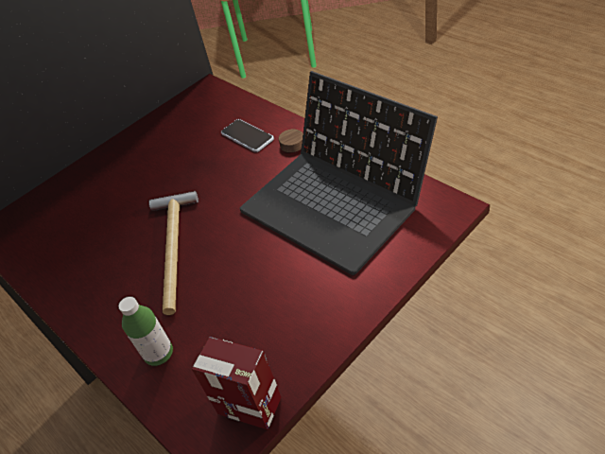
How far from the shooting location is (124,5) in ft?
4.958

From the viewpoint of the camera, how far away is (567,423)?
5.533 feet

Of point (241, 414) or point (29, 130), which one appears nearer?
point (241, 414)

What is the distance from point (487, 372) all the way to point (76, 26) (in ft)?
4.970

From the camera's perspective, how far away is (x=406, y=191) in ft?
4.251

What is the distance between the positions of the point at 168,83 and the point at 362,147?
0.685m

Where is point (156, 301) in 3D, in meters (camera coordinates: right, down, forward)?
(-0.304, 0.154, 1.240)

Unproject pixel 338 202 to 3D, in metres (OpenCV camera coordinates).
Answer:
(0.083, -0.055, 1.337)

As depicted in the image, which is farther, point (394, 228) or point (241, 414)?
point (394, 228)

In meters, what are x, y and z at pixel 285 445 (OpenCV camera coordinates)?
(-0.052, 0.654, 1.775)

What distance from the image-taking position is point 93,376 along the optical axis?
2021 millimetres

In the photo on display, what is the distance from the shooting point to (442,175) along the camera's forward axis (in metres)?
2.444

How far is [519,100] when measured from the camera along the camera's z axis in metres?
2.697

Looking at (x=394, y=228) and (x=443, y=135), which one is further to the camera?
(x=443, y=135)

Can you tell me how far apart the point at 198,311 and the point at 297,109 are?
186.5 centimetres

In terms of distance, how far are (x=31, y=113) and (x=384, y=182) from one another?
87.3 cm

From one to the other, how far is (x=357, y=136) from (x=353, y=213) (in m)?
0.177

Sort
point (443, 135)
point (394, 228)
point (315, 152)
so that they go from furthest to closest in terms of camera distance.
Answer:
point (443, 135)
point (315, 152)
point (394, 228)

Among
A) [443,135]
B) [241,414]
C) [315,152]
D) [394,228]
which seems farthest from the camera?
[443,135]

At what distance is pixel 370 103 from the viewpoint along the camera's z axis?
4.213 ft

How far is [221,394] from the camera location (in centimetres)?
96.6

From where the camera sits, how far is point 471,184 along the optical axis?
238.3cm

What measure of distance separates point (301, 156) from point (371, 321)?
20.01 inches
